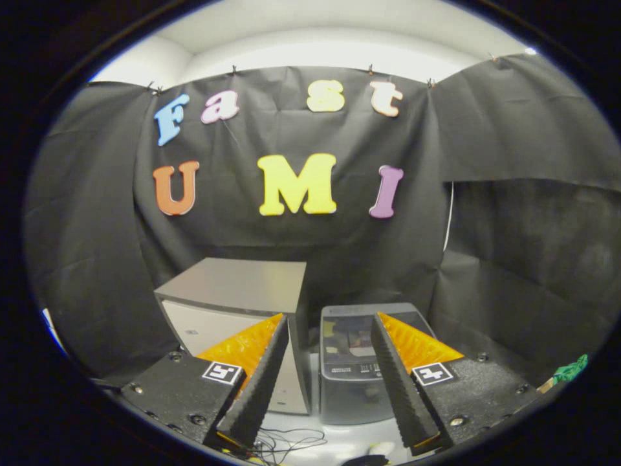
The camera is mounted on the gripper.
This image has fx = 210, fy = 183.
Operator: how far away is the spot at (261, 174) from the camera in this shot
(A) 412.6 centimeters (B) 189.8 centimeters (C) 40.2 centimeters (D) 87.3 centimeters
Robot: D
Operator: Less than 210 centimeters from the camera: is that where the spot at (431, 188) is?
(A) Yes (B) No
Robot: A
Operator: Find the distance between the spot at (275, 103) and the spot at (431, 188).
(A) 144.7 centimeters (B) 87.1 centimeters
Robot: B
